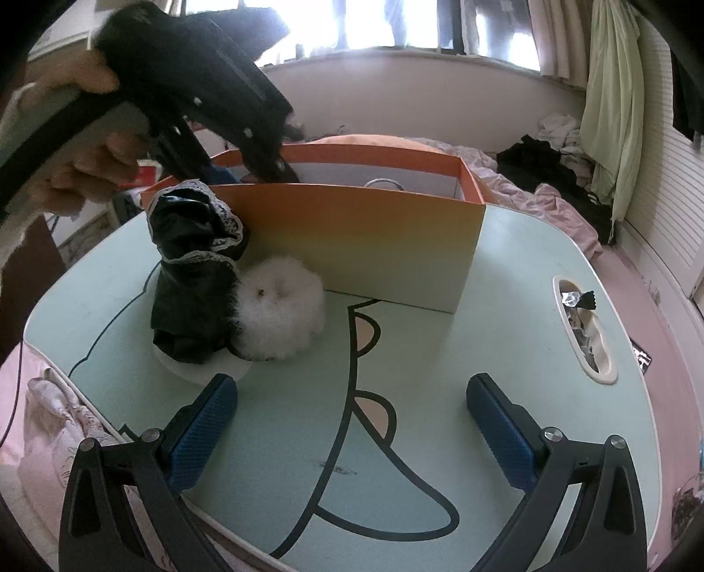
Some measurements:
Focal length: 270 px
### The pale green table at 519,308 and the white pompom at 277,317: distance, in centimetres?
Roughly 15 cm.

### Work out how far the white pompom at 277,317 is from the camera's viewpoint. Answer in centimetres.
It's about 12 cm away.

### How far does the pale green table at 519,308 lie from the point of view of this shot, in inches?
Around 6 in.

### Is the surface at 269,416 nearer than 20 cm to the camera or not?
Yes.

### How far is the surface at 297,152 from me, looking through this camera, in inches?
9 in.

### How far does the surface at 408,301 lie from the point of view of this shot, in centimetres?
Somewhere near 16 cm.

